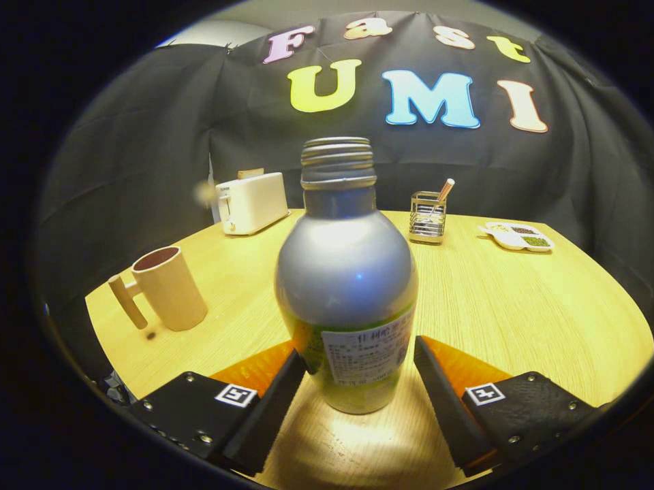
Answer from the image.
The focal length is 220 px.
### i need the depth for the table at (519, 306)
Estimated at 18.4 cm.

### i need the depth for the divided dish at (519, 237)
Estimated at 33.6 cm.

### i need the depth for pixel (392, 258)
Estimated at 8.1 cm.

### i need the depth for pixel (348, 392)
Estimated at 10.1 cm.

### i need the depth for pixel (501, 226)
Estimated at 40.1 cm.

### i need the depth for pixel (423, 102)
Estimated at 55.0 cm.

